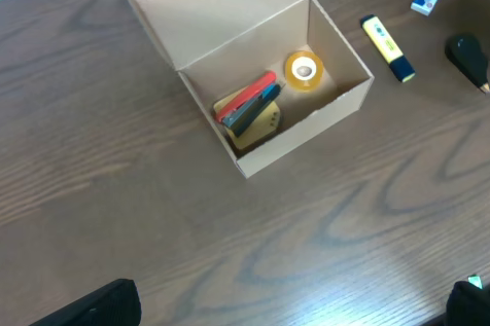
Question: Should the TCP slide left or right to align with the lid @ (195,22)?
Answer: Left

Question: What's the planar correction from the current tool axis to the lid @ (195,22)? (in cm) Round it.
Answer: Left by 12 centimetres, then up by 7 centimetres

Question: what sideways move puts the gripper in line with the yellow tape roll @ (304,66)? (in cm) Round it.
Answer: Right by 2 centimetres

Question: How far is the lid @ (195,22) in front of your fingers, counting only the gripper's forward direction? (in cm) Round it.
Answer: 39 centimetres

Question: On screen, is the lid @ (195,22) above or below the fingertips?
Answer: Above

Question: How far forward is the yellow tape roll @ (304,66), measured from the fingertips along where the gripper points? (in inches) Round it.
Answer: 17 inches

